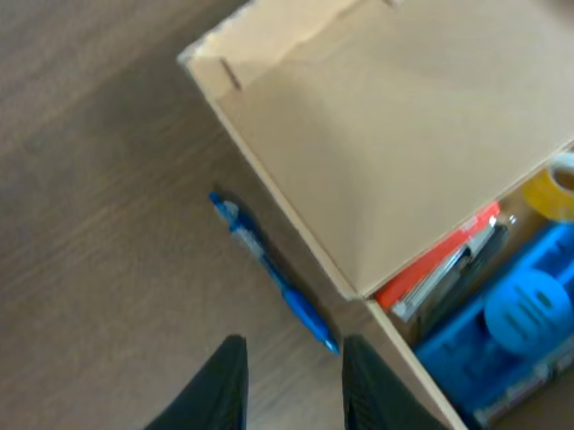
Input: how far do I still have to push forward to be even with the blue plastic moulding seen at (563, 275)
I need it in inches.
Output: 5.4 in or so.
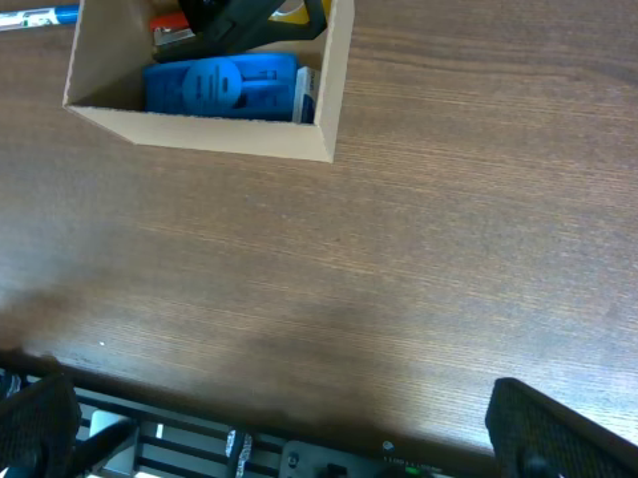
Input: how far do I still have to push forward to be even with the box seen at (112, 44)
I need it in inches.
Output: 12.6 in or so.
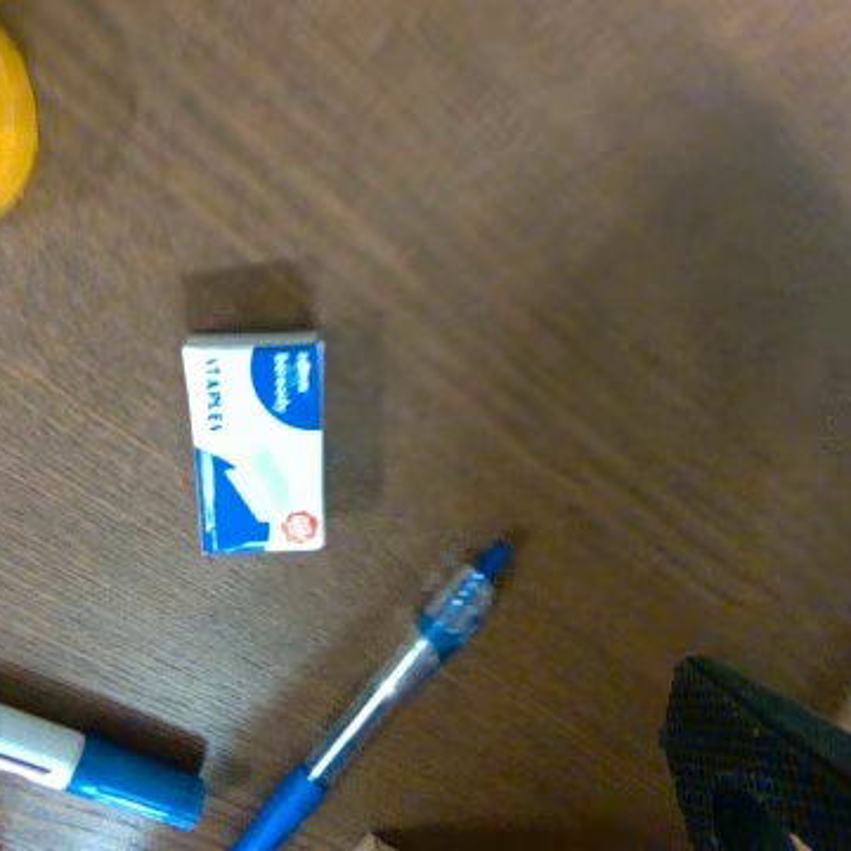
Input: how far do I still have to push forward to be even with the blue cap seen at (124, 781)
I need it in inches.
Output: 2.9 in or so.
